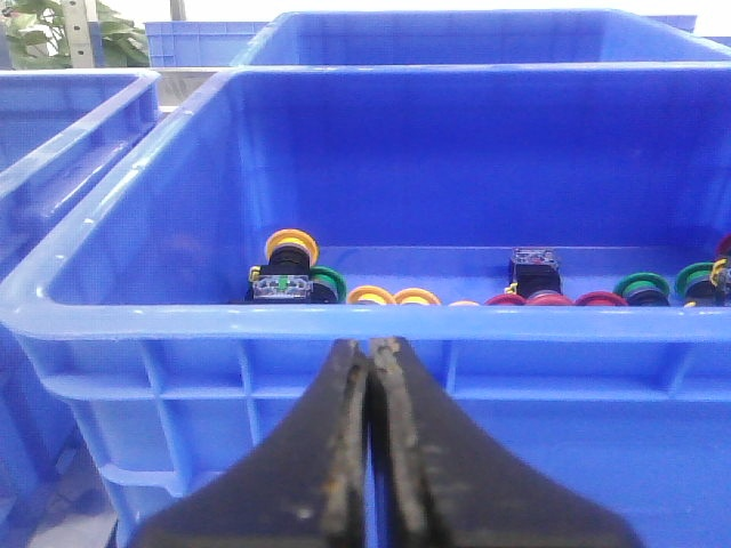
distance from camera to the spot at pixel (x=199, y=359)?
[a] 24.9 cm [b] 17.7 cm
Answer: b
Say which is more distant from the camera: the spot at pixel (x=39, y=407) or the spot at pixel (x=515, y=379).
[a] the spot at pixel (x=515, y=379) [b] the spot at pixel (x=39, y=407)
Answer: b
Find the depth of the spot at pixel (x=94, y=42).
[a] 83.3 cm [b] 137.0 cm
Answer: b
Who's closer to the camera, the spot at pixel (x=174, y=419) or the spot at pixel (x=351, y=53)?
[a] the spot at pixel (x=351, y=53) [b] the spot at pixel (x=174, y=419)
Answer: b
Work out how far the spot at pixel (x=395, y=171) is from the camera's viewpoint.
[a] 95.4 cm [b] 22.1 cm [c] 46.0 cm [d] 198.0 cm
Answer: c
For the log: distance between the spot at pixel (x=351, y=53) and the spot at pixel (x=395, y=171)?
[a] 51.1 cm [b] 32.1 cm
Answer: b
